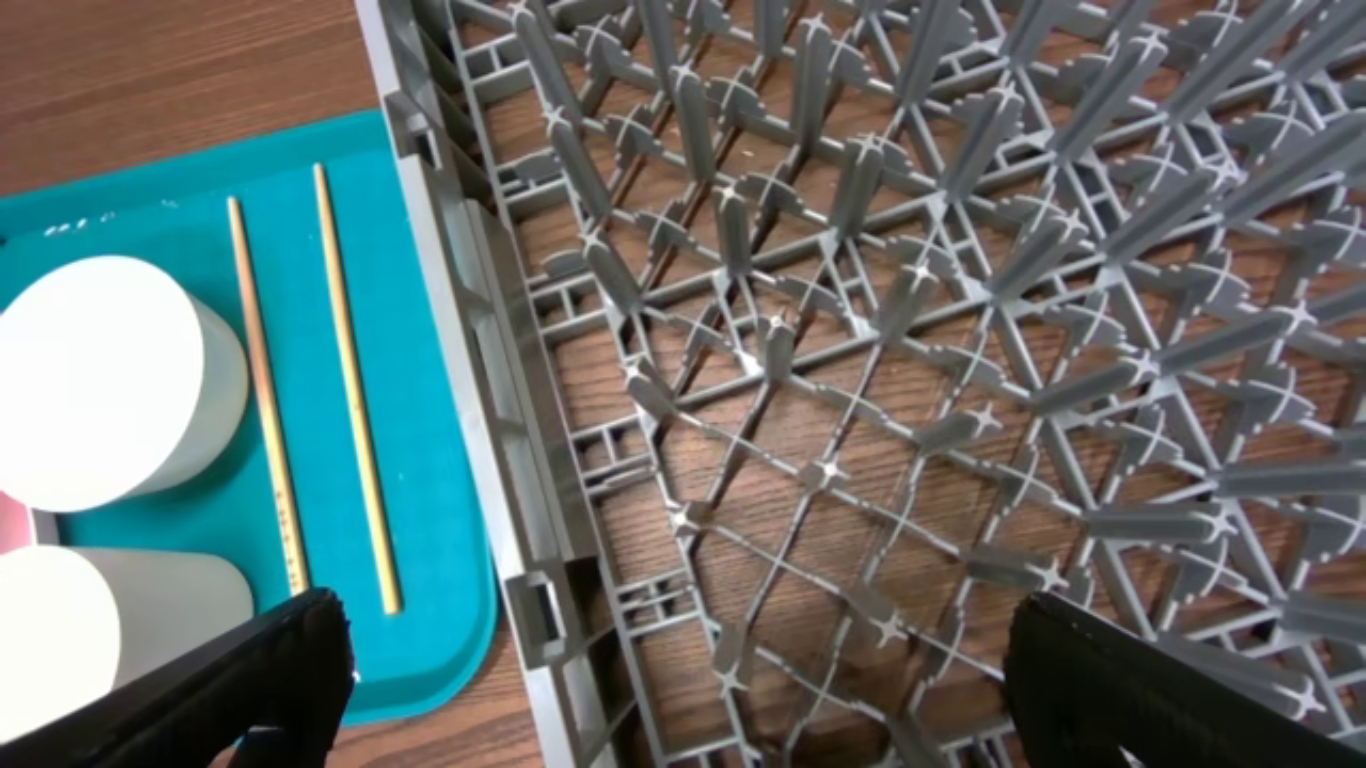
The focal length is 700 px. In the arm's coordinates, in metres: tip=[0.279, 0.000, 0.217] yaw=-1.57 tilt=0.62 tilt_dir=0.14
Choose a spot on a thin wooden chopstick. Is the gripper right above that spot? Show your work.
Thin wooden chopstick: pixel (376, 521)
Spot straight below the gripper: (729, 550)
Gap right in the image ≈ -0.169 m
Gap up in the image ≈ 0.011 m
Image right, in the arm's axes = (cos(yaw), sin(yaw)) = (cos(-1.57), sin(-1.57)) = (0.001, -1.000)
Image up, in the arm's axes = (-sin(yaw), cos(yaw)) = (1.000, 0.001)
Move = gap right × image right + gap up × image up = -0.169 × (0.001, -1.000) + 0.011 × (1.000, 0.001) = (0.011, 0.169) m
New position = tip + move = (0.279, 0.000) + (0.011, 0.169) = (0.290, 0.169) m
Length of the move = √(0.011² + 0.169²) = 0.169 m
Lined up (within 0.02 m)? 0.169 ≥ 0.02, so no
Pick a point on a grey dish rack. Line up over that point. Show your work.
Grey dish rack: pixel (1155, 150)
Spot straight below the gripper: (729, 550)
Gap right in the image ≈ 0.192 m
Gap up in the image ≈ 0.176 m
Image right, in the arm's axes = (cos(yaw), sin(yaw)) = (cos(-1.57), sin(-1.57)) = (0.001, -1.000)
Image up, in the arm's axes = (-sin(yaw), cos(yaw)) = (1.000, 0.001)
Move = gap right × image right + gap up × image up = 0.192 × (0.001, -1.000) + 0.176 × (1.000, 0.001) = (0.176, -0.192) m
New position = tip + move = (0.279, 0.000) + (0.176, -0.192) = (0.455, -0.192) m
Length of the move = √(0.176² + (-0.192)²) = 0.260 m
Lined up already (within 0.02 m)? 0.260 ≥ 0.02, so no
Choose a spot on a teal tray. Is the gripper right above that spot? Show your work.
Teal tray: pixel (144, 212)
Spot straight below the gripper: (729, 550)
Gap right in the image ≈ -0.330 m
Gap up in the image ≈ 0.181 m
Image right, in the arm's axes = (cos(yaw), sin(yaw)) = (cos(-1.57), sin(-1.57)) = (0.001, -1.000)
Image up, in the arm's axes = (-sin(yaw), cos(yaw)) = (1.000, 0.001)
Move = gap right × image right + gap up × image up = -0.330 × (0.001, -1.000) + 0.181 × (1.000, 0.001) = (0.181, 0.330) m
New position = tip + move = (0.279, 0.000) + (0.181, 0.330) = (0.460, 0.330) m
Length of the move = √(0.181² + 0.330²) = 0.376 m
Lined up (within 0.02 m)? 0.376 ≥ 0.02, so no
